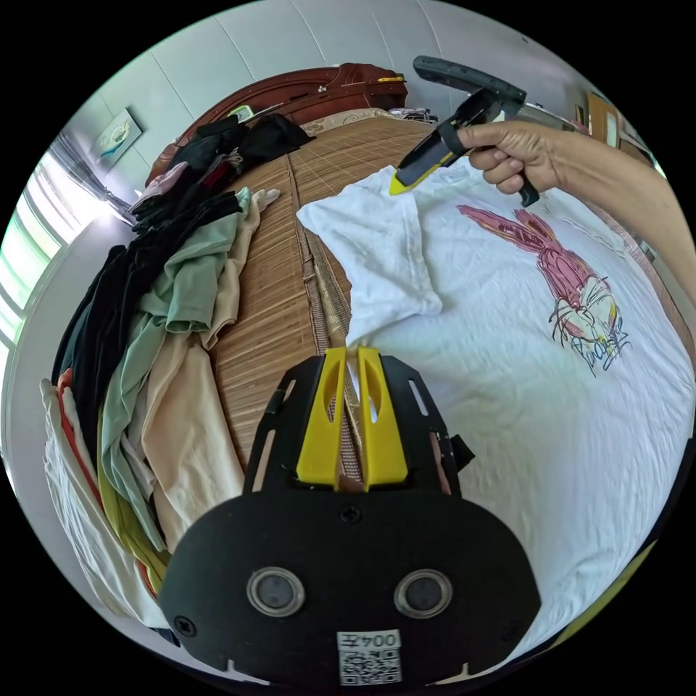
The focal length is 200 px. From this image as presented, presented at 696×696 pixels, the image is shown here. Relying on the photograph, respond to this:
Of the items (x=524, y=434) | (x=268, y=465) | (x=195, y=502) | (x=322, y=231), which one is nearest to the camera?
(x=268, y=465)

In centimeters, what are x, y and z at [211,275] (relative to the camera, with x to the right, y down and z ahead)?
(-25.1, -14.7, 30.4)

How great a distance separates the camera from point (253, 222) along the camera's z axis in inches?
15.94

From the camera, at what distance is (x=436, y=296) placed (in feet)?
0.664

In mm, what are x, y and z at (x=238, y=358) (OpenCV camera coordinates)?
(-157, 3, 264)

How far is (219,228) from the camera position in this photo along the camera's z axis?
34.1 cm

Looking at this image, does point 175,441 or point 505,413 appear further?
point 175,441

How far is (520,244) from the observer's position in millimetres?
217

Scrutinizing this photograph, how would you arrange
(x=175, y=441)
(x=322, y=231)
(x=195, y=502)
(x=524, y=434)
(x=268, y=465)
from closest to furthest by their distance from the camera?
(x=268, y=465), (x=524, y=434), (x=195, y=502), (x=175, y=441), (x=322, y=231)

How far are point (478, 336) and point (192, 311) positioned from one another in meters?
0.374

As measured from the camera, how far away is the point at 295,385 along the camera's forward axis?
9.4 centimetres

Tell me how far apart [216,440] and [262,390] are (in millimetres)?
90

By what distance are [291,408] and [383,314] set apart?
15.6 centimetres

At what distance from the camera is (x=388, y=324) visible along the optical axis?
219mm

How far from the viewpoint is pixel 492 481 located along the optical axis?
0.436 feet

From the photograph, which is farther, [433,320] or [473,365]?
[433,320]

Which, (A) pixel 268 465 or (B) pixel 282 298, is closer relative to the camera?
(A) pixel 268 465

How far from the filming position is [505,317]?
18.7cm

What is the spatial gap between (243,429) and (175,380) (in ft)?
0.476

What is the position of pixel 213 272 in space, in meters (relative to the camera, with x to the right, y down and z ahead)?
(-0.252, -0.153, 0.310)

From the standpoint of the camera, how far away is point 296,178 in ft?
1.722

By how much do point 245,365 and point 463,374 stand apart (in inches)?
10.28

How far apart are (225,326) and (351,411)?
0.256 m
